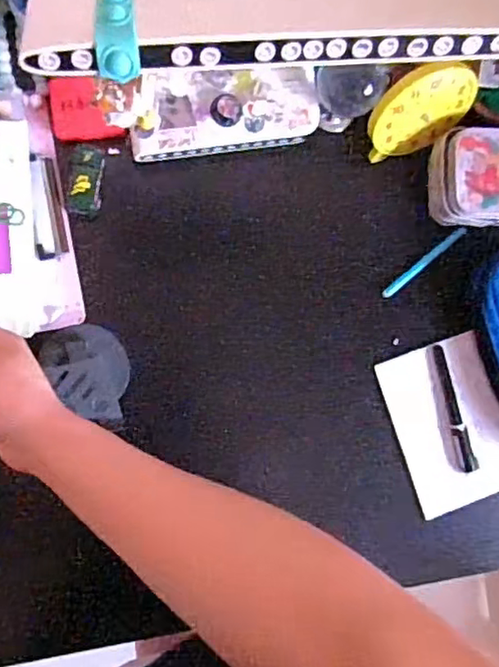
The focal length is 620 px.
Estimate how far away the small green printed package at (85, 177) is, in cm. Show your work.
Edges: (89, 145), (81, 216)
Real span across the view ≈ 6.4 cm
Apparent span = √((89 - 81)² + (216 - 145)²) = 71 px
Distance = focal length · real span / apparent span = 620 · 6.4 / 71 = 55.9 cm
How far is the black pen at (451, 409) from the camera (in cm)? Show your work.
Edges: (433, 345), (470, 473)
Real span across the view ≈ 12.9 cm
Apparent span = √((470 - 433)² + (473 - 345)²) = 133 px
Distance = focal length · real span / apparent span = 620 · 12.9 / 133 = 60.1 cm
